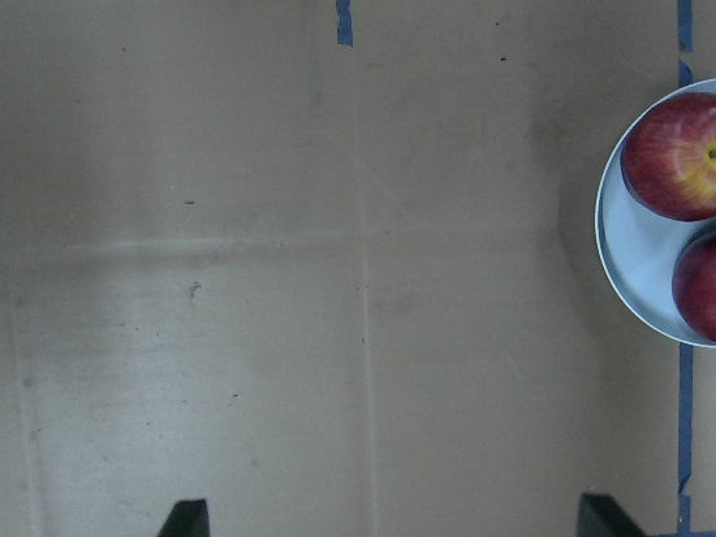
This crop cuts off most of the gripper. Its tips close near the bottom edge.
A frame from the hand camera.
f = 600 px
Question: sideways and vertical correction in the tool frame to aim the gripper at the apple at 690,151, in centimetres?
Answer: The gripper should go 19.0 centimetres right and 12.4 centimetres up.

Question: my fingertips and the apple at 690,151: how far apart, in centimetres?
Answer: Something like 30.4 centimetres.

